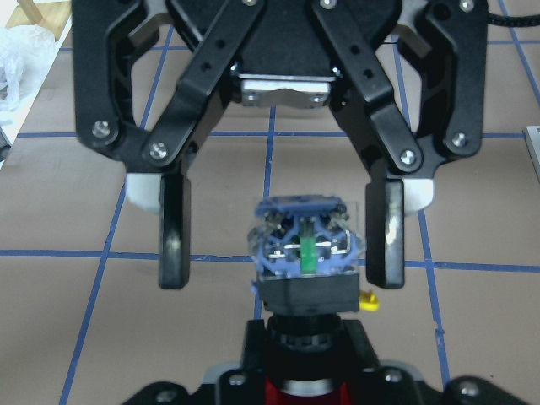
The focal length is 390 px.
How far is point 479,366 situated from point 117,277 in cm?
50.4

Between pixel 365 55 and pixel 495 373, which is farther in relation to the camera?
pixel 495 373

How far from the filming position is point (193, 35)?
133mm

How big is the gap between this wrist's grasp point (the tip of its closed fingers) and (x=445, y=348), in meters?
0.420

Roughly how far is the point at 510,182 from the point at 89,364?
2.216 feet

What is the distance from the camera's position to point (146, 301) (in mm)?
556

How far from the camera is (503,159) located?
2.106ft

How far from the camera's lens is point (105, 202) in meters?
0.645

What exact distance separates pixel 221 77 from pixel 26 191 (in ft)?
2.205

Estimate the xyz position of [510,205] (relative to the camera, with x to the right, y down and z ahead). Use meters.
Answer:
(0.365, 0.002, 0.598)

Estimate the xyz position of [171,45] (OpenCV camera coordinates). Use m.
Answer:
(-0.215, -0.337, 0.835)

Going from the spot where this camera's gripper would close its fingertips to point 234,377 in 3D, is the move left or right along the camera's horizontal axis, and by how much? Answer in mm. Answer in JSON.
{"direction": "left", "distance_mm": 23}

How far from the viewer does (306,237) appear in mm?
133

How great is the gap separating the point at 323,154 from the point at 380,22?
0.533m

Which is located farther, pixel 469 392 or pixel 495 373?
pixel 495 373

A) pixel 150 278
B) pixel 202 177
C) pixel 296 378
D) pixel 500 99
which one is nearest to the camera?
pixel 296 378

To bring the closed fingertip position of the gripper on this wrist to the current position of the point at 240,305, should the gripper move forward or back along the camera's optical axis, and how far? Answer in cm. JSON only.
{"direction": "forward", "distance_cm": 38.4}

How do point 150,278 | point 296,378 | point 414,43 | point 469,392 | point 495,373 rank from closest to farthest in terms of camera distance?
point 469,392 → point 296,378 → point 414,43 → point 495,373 → point 150,278

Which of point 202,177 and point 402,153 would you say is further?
point 202,177

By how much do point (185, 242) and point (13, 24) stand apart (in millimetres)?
1008

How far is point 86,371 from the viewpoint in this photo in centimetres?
51.3

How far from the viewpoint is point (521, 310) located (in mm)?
519

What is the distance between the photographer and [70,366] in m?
0.518

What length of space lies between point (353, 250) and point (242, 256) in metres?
0.455

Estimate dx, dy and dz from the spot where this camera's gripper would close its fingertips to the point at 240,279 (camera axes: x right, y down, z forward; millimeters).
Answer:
(-58, 52, 404)

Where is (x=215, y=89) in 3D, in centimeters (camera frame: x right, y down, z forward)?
(-1.9, -3.8, 12.8)

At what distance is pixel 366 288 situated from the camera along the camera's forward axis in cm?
54.9
